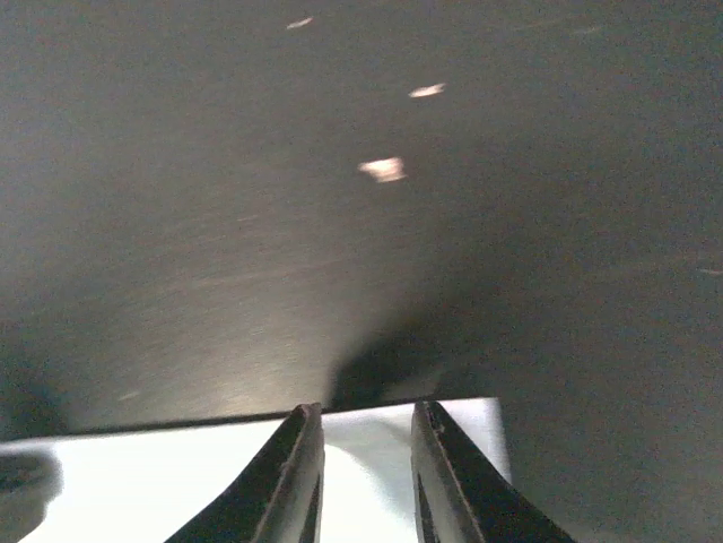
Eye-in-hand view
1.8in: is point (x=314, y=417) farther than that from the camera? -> yes
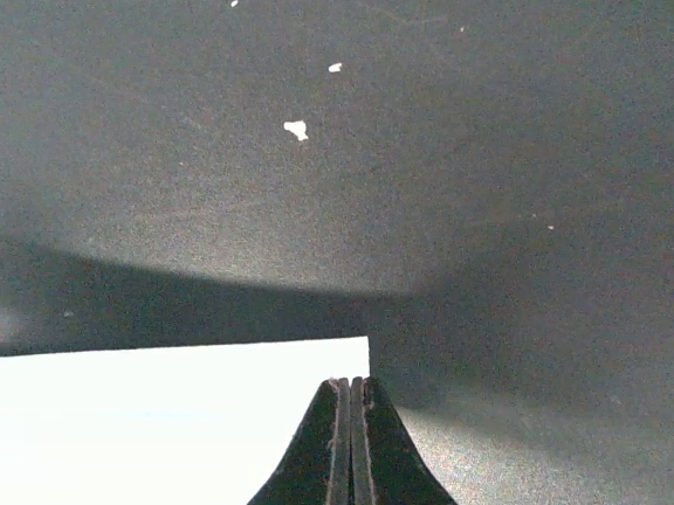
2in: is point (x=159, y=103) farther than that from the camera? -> yes
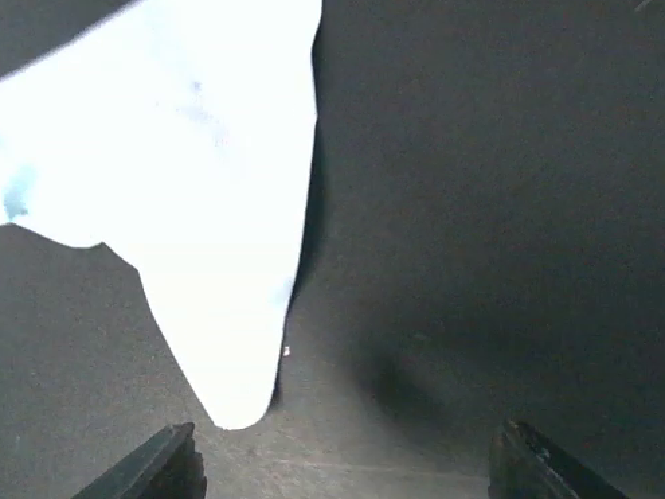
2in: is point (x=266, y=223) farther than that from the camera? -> yes
